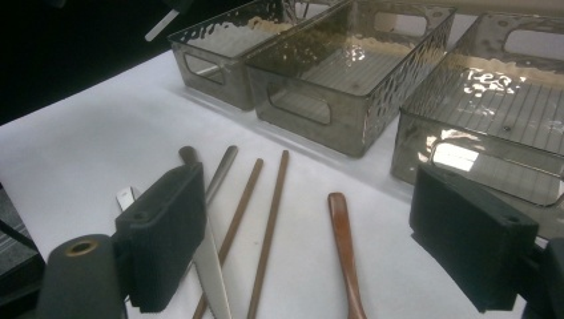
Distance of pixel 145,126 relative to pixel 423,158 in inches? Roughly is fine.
approximately 14 inches
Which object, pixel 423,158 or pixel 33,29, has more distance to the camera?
pixel 33,29
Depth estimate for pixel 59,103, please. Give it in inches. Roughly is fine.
approximately 18 inches
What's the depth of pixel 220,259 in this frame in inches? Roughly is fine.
approximately 9 inches
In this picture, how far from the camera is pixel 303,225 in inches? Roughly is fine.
approximately 10 inches
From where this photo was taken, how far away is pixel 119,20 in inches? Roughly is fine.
approximately 21 inches
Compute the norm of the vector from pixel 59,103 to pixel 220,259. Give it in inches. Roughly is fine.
approximately 17 inches
